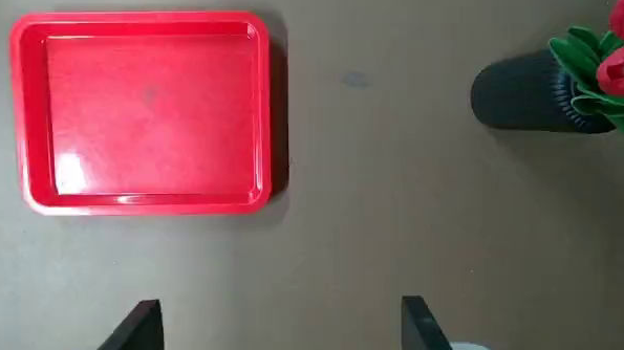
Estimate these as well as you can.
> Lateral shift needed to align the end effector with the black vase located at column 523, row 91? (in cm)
24.0 centimeters right
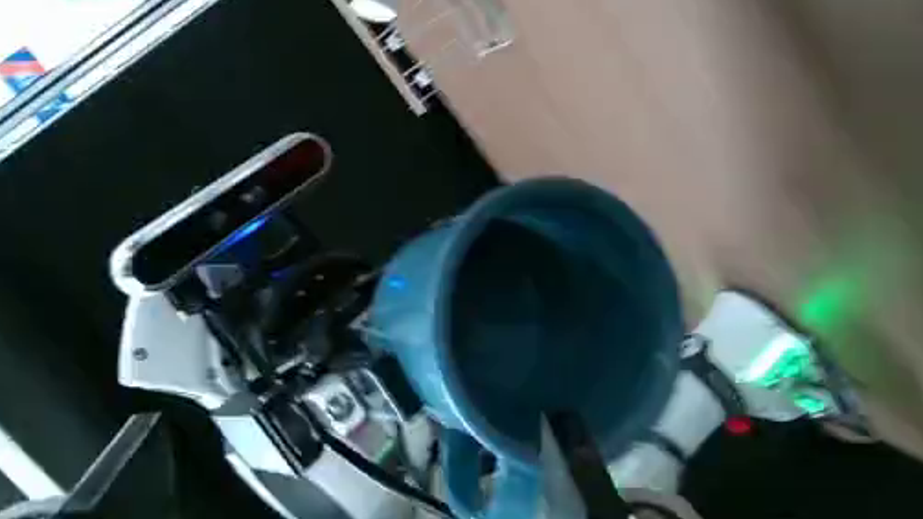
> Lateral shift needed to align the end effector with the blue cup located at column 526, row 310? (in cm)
5.0 centimeters right
